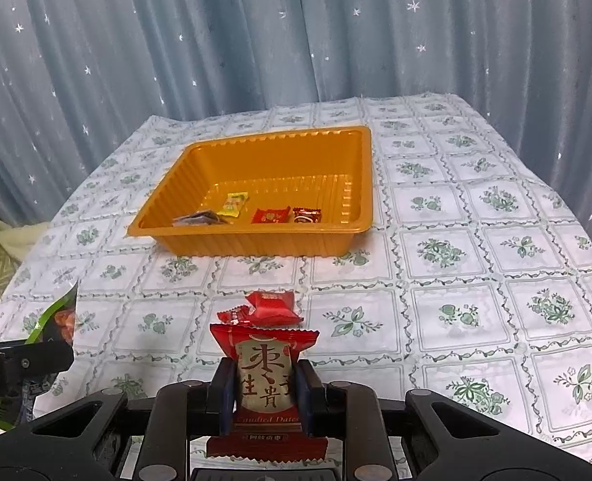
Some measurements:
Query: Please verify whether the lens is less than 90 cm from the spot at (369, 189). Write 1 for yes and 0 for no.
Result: 1
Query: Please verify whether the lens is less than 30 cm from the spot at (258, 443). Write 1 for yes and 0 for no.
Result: 1
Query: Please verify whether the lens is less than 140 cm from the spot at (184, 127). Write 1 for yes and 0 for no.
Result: 1
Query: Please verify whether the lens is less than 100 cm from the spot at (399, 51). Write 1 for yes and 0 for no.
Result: 1
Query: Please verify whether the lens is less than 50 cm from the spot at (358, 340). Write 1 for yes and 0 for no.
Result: 1
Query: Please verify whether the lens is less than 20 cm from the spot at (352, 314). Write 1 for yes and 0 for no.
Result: 0
